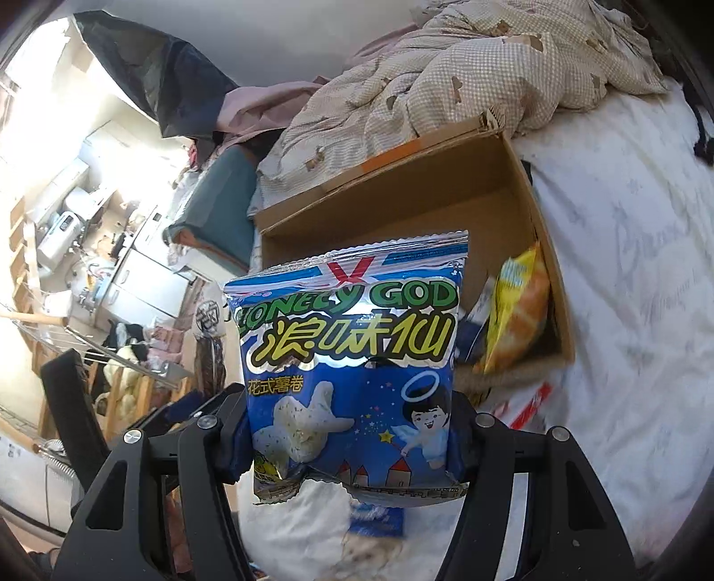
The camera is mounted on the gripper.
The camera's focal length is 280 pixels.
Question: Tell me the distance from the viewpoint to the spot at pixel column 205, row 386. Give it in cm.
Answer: 20.1 cm

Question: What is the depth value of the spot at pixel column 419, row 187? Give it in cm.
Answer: 24.5 cm

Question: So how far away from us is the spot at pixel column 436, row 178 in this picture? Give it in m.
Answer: 0.230 m

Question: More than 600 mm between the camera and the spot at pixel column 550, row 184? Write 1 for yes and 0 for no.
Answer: 0

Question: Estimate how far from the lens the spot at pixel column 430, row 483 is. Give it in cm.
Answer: 6.9 cm

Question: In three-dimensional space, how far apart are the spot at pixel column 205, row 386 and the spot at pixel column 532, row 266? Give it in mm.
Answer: 276 mm

